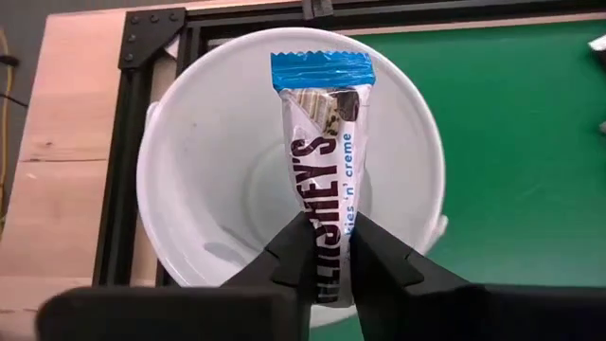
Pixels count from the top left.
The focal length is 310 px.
<question>How far does the hand have to reach forward to get level with the white bucket at pixel (x=189, y=170)? I need it in inches. Format: JSON</question>
<answer>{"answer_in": 2.7}</answer>
<question>How big is the sideways gap from the hand to the blue-and-white candy bar at pixel (x=322, y=151), and which way? I need it in inches. Format: JSON Positive means left.</question>
<answer>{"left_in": 0.2}</answer>
<question>In the wrist-mounted camera's picture, how far above or below the tool's aim does the blue-and-white candy bar at pixel (x=322, y=151) appear? I need it in inches. Format: JSON Positive means up.</question>
<answer>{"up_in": 1.3}</answer>
<question>Give the lateral move that would center the gripper on the white bucket at pixel (x=189, y=170). I need it in inches. Format: JSON Positive means left.</question>
<answer>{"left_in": 3.0}</answer>
